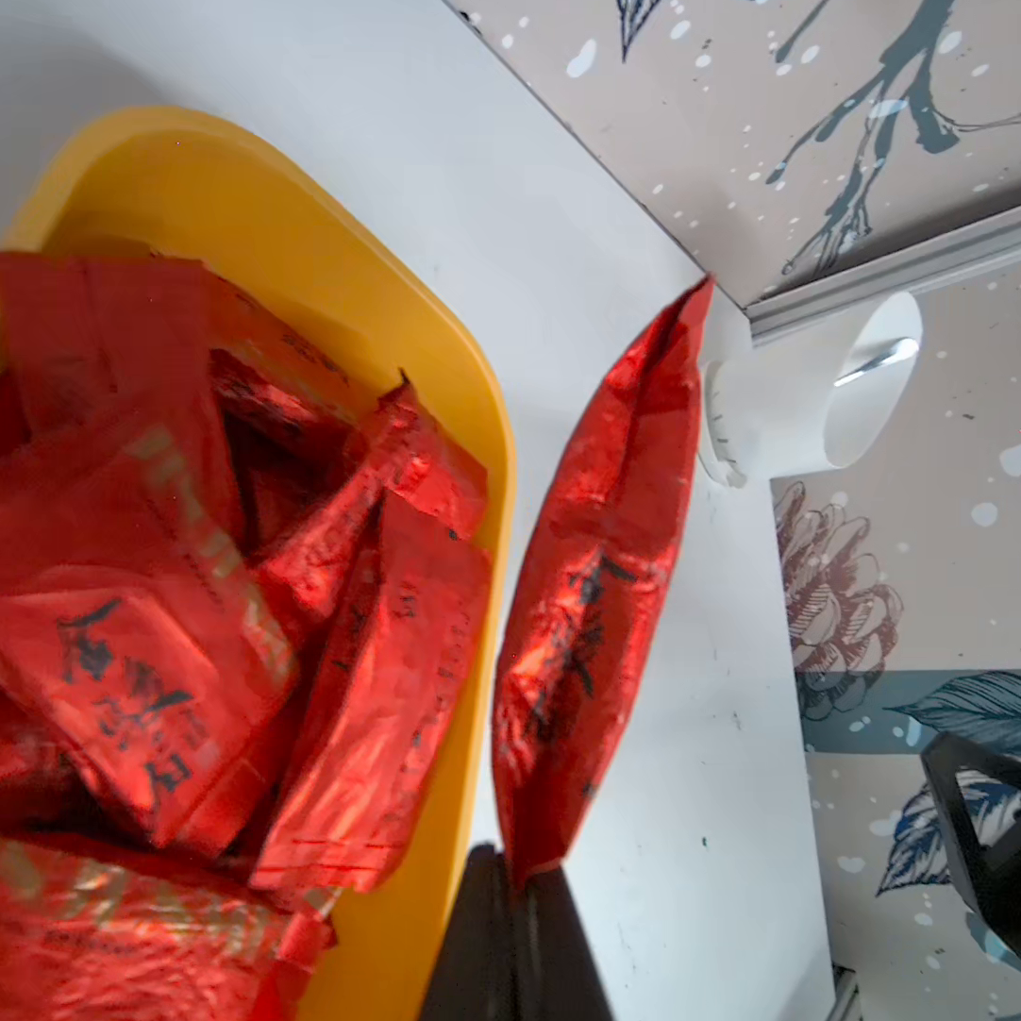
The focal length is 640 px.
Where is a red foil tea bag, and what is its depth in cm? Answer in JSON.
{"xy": [603, 549], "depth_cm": 9.7}
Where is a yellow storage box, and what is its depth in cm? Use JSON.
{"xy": [162, 179], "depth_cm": 17.3}
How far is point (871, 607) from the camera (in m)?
0.742
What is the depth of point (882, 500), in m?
0.745
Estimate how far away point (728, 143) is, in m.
0.593
